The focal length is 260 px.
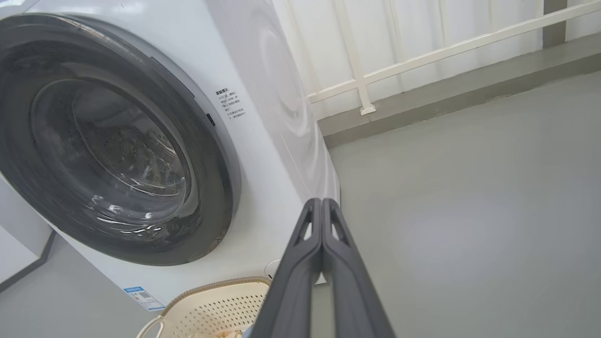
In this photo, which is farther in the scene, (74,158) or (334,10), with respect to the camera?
(334,10)

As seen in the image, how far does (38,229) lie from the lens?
1428mm

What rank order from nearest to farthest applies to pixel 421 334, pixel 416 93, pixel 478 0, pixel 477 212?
pixel 421 334
pixel 477 212
pixel 478 0
pixel 416 93

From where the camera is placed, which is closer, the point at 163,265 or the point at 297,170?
the point at 297,170

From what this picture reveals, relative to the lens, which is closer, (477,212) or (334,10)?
(477,212)

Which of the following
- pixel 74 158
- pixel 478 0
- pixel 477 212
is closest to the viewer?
pixel 74 158

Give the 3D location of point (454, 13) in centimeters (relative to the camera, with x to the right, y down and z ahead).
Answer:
(58.5, -59.4, 94.7)

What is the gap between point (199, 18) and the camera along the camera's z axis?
0.34m

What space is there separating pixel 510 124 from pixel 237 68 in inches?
35.38

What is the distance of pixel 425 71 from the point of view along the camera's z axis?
3.798 ft

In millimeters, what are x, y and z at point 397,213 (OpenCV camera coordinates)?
(263, 121, 703)

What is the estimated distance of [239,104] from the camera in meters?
0.39

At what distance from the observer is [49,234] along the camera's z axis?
1473mm

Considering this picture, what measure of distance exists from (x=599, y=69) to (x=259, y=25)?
122.2 centimetres

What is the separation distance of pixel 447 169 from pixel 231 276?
0.67 meters

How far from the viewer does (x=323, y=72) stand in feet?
3.71

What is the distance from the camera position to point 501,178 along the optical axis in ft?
2.15

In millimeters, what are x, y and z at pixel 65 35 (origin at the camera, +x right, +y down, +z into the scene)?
(-297, -168, 326)

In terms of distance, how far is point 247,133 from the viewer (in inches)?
16.37

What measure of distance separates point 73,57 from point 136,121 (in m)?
0.18

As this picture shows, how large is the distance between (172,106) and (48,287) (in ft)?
4.45

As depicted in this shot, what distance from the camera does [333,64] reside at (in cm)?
110.9

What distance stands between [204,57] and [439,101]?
95.9cm
